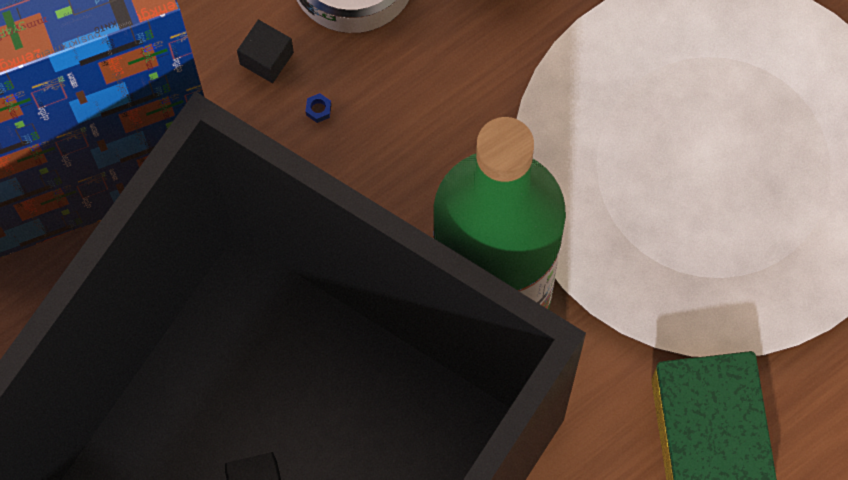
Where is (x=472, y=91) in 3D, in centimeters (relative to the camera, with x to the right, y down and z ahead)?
(3.3, -10.0, 147.6)

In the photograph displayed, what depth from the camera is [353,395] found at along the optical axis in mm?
1411

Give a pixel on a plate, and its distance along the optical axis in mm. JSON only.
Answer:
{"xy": [700, 169], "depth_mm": 1454}

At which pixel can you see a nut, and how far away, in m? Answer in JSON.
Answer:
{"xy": [314, 101], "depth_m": 1.468}

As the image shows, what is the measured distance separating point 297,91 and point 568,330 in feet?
1.166

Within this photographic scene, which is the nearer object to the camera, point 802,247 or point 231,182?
point 231,182

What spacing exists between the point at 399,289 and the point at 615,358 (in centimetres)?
18.5

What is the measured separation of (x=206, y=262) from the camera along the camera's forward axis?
1419 mm

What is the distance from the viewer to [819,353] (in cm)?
142.1

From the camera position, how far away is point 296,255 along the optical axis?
139.0cm

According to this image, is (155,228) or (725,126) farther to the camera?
(725,126)

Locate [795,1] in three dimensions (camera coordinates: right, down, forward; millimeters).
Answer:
(250, -161, 1479)

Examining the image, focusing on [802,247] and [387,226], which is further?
[802,247]

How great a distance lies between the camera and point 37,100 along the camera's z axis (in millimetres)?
1234

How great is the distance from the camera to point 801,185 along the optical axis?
1.451m

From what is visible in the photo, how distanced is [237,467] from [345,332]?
0.113 m

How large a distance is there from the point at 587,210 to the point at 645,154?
0.057 metres

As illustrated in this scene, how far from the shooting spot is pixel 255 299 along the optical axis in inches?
56.32

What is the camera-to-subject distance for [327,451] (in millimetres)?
1400
